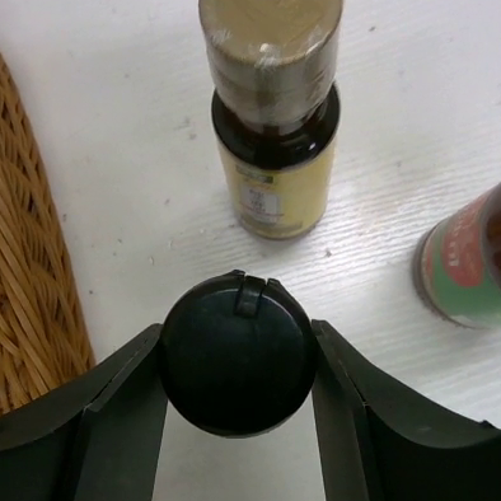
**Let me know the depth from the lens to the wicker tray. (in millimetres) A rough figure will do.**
186 mm

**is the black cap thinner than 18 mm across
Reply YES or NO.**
NO

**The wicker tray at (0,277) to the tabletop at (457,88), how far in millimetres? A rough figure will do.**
225 mm

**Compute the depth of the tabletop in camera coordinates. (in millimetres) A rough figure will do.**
247 mm

